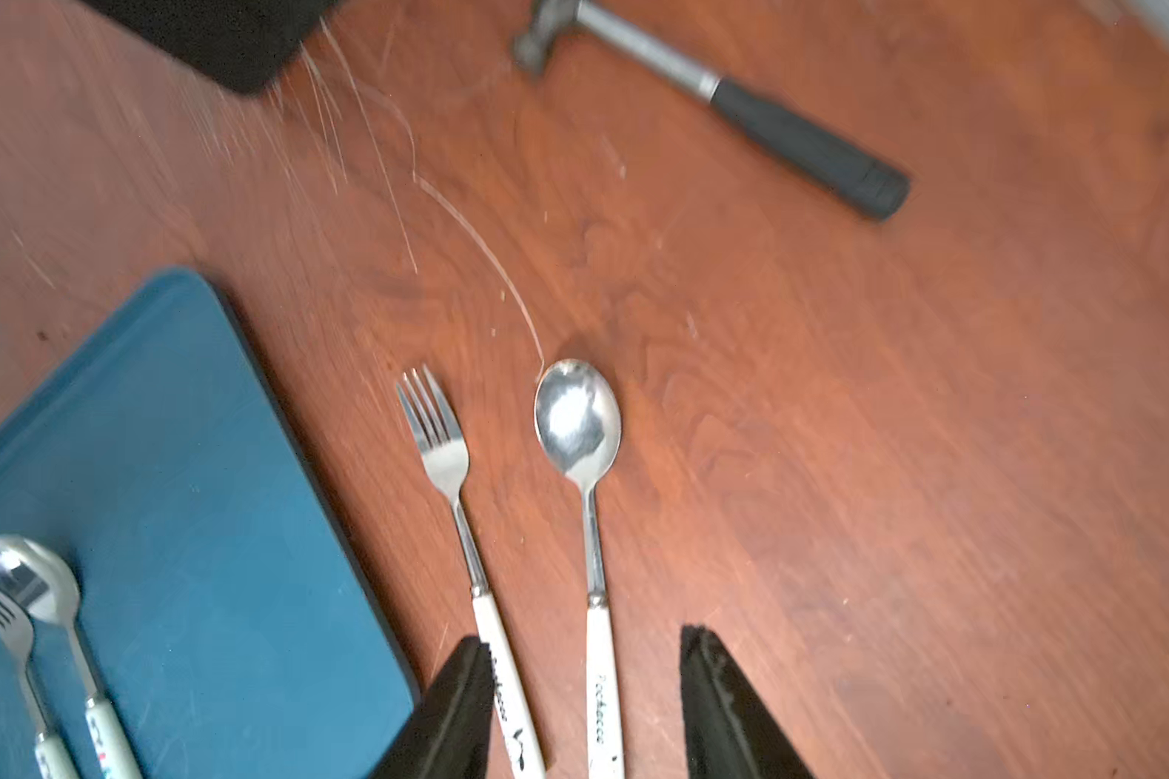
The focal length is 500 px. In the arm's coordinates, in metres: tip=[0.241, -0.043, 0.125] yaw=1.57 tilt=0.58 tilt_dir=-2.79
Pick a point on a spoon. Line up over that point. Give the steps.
Spoon: pixel (578, 414)
Where the gripper would land: (660, 536)
Error right in the picture ≈ -0.031 m
Error up in the picture ≈ 0.047 m
Picture right, in the arm's axes = (cos(yaw), sin(yaw)) = (cos(1.57), sin(1.57)) = (0.001, 1.000)
Picture up, in the arm's axes = (-sin(yaw), cos(yaw)) = (-1.000, 0.001)
Move = error right * picture right + error up * picture up = -0.031 * (0.001, 1.000) + 0.047 * (-1.000, 0.001) = (-0.047, -0.031) m
Target = tip + move = (0.241, -0.043) + (-0.047, -0.031) = (0.194, -0.074) m
Distance to move = sqrt((-0.047)^2 + (-0.031)^2) = 0.056 m
Lined up to begin with (within 0.02 m)? 0.056 >= 0.02, so no
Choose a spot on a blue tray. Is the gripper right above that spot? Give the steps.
Blue tray: pixel (143, 466)
Where the gripper would land: (660, 536)
Error right in the picture ≈ -0.281 m
Error up in the picture ≈ 0.019 m
Picture right, in the arm's axes = (cos(yaw), sin(yaw)) = (cos(1.57), sin(1.57)) = (0.001, 1.000)
Picture up, in the arm's axes = (-sin(yaw), cos(yaw)) = (-1.000, 0.001)
Move = error right * picture right + error up * picture up = -0.281 * (0.001, 1.000) + 0.019 * (-1.000, 0.001) = (-0.019, -0.281) m
Target = tip + move = (0.241, -0.043) + (-0.019, -0.281) = (0.222, -0.324) m
Distance to move = sqrt((-0.019)^2 + (-0.281)^2) = 0.282 m
Lined up (within 0.02 m)? 0.282 >= 0.02, so no
